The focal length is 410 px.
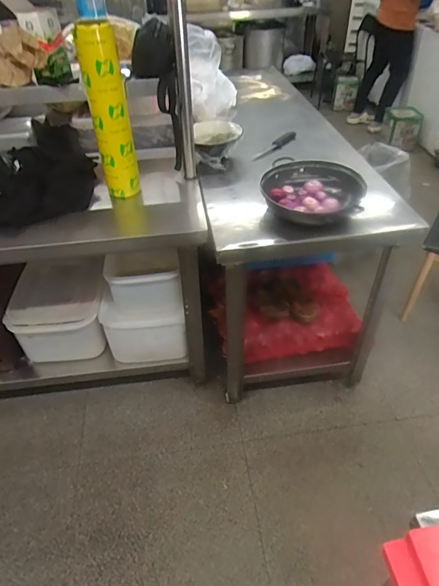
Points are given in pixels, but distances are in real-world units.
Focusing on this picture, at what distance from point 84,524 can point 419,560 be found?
3.611 ft

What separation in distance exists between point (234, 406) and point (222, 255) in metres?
0.719

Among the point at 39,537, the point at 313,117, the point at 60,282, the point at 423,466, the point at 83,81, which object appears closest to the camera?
the point at 83,81

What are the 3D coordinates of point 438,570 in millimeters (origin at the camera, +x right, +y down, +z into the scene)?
(274, 347, 509)

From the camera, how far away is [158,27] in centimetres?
111.2

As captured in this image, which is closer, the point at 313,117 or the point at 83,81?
the point at 83,81

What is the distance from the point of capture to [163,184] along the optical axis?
61.38 inches

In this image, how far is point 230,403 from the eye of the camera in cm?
157.7

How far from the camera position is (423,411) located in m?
1.546

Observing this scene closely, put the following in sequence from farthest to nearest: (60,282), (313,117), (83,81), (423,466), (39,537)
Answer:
1. (313,117)
2. (60,282)
3. (423,466)
4. (39,537)
5. (83,81)

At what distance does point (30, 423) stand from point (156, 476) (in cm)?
55.1

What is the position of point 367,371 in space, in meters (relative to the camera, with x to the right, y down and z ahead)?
(0.602, 0.320, 1.659)

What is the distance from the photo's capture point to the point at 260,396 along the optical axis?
1.593 metres

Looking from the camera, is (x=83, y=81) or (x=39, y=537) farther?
(x=39, y=537)

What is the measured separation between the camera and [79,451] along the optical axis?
1.482m

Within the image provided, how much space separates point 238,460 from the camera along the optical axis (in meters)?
1.428

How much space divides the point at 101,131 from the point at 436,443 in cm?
151.1

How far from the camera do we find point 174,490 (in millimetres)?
1370

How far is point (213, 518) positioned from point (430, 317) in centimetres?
129.3

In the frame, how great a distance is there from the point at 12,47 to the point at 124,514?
140.7 cm

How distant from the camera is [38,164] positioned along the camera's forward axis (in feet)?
4.041

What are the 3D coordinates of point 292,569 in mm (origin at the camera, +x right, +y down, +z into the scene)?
(213, 804, 1183)

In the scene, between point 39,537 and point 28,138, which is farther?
point 28,138
